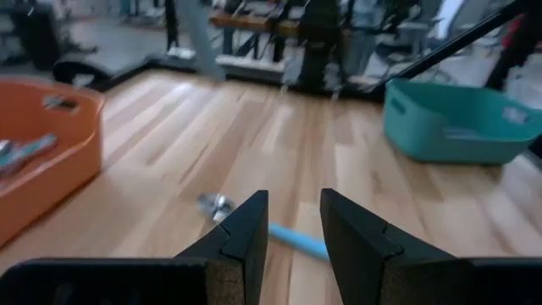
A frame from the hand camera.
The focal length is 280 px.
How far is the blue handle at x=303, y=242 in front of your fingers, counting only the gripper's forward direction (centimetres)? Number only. 10.7
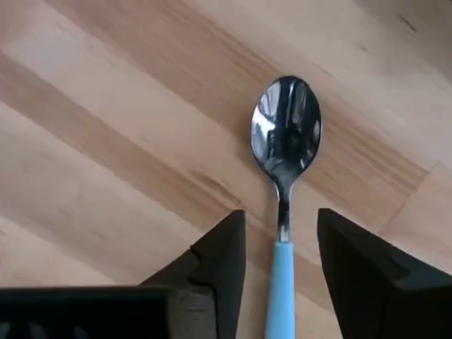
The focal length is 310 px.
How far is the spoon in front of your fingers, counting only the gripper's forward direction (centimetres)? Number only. 3.5
